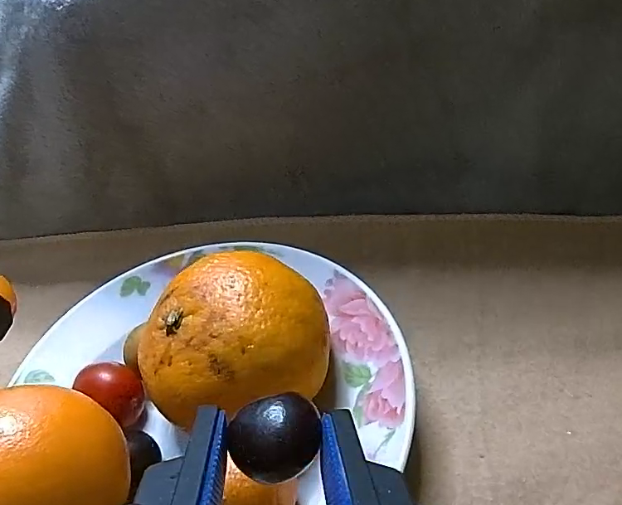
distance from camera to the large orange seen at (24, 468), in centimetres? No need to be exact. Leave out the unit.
12
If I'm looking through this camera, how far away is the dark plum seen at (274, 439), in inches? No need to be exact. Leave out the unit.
4
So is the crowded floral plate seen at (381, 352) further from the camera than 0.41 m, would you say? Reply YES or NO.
NO
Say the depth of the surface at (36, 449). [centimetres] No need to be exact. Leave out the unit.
12
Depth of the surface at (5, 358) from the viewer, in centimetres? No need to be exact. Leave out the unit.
26
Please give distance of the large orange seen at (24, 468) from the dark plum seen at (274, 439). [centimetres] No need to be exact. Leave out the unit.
7
